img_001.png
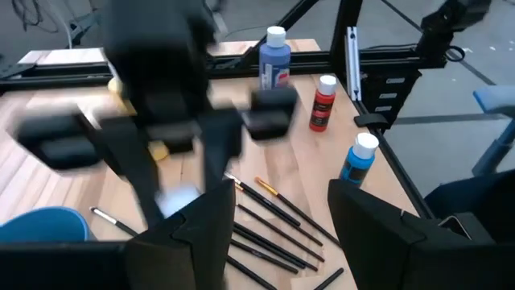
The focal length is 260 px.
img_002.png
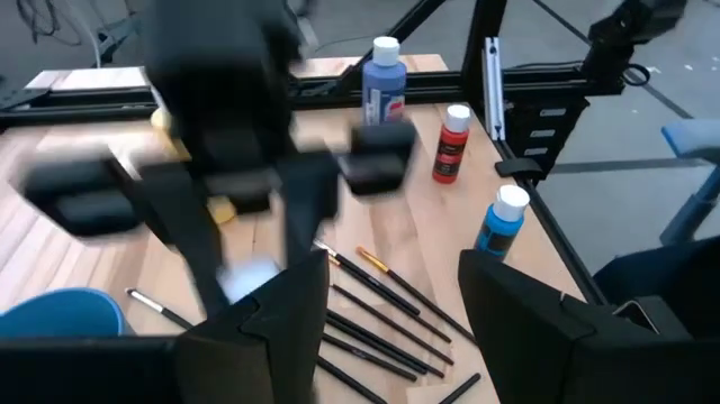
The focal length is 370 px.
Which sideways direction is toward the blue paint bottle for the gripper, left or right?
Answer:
right
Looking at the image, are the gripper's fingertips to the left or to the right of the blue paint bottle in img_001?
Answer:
left
